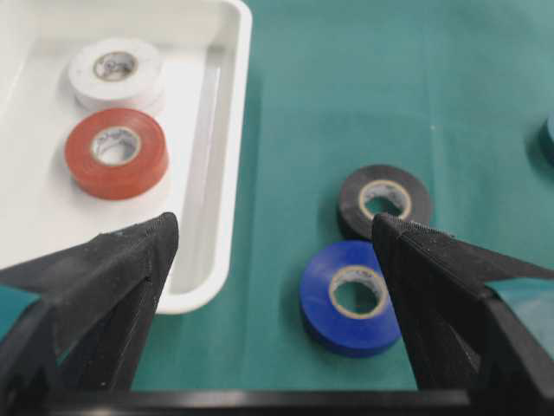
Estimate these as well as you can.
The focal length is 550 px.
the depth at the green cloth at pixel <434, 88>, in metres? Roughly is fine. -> 0.48 m.
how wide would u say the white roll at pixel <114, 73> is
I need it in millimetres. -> 76 mm.
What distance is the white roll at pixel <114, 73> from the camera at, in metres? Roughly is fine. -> 0.47 m.
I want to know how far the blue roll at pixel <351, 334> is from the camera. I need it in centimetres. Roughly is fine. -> 34 cm.
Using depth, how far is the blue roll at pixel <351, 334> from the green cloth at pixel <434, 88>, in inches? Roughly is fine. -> 10 in.
